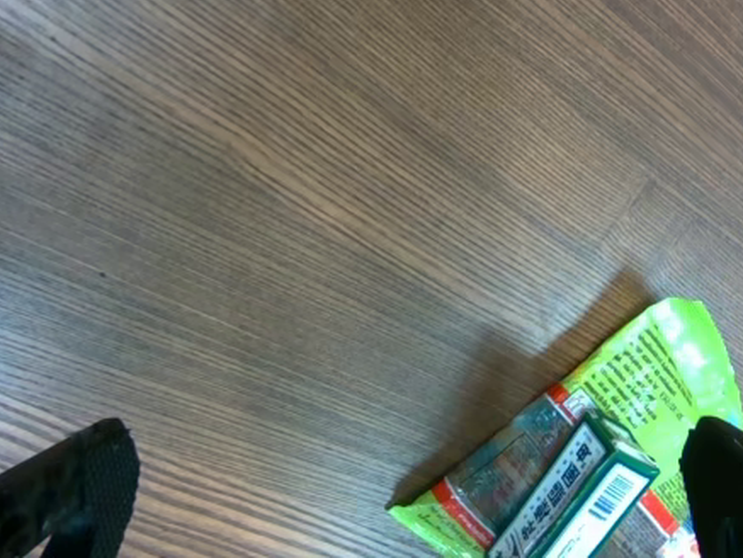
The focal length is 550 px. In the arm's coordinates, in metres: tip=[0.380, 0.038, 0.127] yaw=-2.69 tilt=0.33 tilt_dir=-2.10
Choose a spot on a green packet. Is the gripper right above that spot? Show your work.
Green packet: pixel (655, 378)
Going straight down, the gripper lands at: (316, 244)
Error right in the picture: about 0.161 m
Error up in the picture: about -0.072 m
Picture right, in the arm's axes = (cos(yaw), sin(yaw)) = (cos(-2.69), sin(-2.69)) = (-0.900, -0.436)
Picture up, in the arm's axes = (-sin(yaw), cos(yaw)) = (0.436, -0.900)
Move = error right * picture right + error up * picture up = 0.161 * (-0.900, -0.436) + (-0.072) * (0.436, -0.900) = (-0.176, -0.005) m
Target = tip + move = (0.380, 0.038) + (-0.176, -0.005) = (0.204, 0.033) m
Distance to move = sqrt((-0.176)^2 + (-0.005)^2) = 0.176 m
Lined up (within 0.02 m)? 0.176 >= 0.02, so no
